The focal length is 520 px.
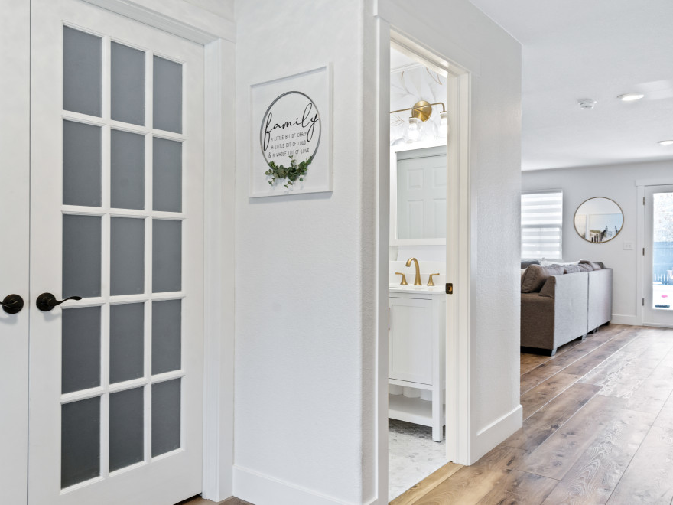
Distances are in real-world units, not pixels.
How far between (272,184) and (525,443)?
2019 millimetres

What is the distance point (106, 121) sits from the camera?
6.25 feet

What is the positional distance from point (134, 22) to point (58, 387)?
137cm

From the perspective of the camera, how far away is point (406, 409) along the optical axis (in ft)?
10.5

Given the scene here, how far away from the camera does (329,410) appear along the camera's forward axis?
1995 millimetres

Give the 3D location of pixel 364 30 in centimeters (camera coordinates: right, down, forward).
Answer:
(10, -81, 191)

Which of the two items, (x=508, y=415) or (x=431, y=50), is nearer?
(x=431, y=50)

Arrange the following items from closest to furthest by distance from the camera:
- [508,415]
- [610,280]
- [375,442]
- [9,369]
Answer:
[9,369] < [375,442] < [508,415] < [610,280]

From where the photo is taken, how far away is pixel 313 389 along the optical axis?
2.04m

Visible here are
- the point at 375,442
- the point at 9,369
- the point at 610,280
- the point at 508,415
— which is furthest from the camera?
the point at 610,280

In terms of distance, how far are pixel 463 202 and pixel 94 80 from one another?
172 centimetres

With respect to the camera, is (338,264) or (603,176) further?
(603,176)

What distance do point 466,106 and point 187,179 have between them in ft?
4.62

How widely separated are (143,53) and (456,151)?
151cm

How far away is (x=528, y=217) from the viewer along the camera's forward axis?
331 inches

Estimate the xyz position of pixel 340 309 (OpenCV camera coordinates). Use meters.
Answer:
(0.02, 0.22, 1.97)

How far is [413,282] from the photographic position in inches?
138

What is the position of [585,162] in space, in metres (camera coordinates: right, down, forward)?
(3.61, -1.30, 7.55)

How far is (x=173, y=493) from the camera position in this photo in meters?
2.12

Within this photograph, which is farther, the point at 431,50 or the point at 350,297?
the point at 431,50

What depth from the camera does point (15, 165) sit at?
1681mm

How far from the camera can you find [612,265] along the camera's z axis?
7743 millimetres

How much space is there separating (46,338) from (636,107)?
485 centimetres
